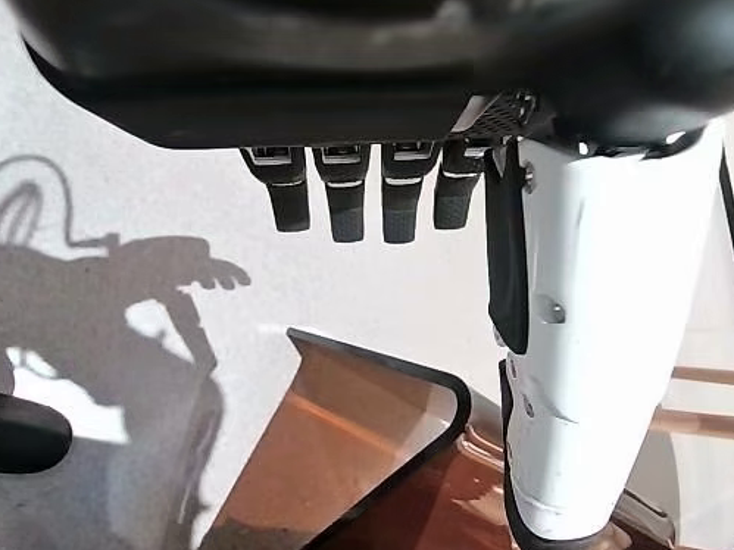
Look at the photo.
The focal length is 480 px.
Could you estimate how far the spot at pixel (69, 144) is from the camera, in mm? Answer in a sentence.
In this image, the depth of the spot at pixel (69, 144) is roughly 436 mm.

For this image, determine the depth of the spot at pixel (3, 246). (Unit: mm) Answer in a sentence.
From the viewpoint of this photo, the spot at pixel (3, 246) is 403 mm away.

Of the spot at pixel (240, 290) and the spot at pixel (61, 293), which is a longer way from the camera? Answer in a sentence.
Of the spot at pixel (240, 290) and the spot at pixel (61, 293), the camera is farther from the spot at pixel (240, 290).

